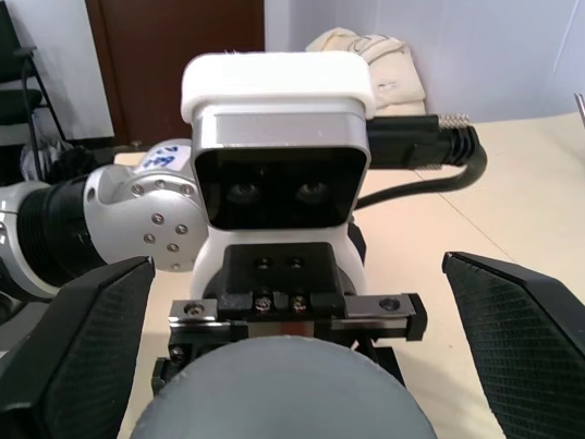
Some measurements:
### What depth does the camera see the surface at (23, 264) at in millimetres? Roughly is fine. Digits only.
215

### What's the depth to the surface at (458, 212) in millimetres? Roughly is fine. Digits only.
529

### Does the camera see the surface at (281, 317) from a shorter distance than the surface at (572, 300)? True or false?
false

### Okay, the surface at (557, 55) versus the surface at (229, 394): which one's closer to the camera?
surface at (229, 394)

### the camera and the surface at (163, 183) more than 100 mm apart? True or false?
true

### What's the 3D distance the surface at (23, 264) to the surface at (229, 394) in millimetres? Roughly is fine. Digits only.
192

